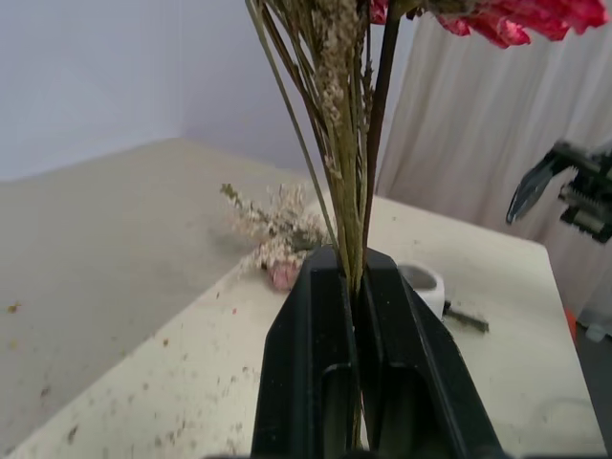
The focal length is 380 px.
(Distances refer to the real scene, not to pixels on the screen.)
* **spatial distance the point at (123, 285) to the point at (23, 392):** 5.6 in.
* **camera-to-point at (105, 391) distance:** 11.7 in.
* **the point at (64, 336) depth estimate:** 13.3 in.
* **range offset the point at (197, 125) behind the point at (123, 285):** 20.0 in.
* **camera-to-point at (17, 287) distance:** 15.1 in.
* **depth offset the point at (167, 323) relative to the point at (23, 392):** 3.4 in.
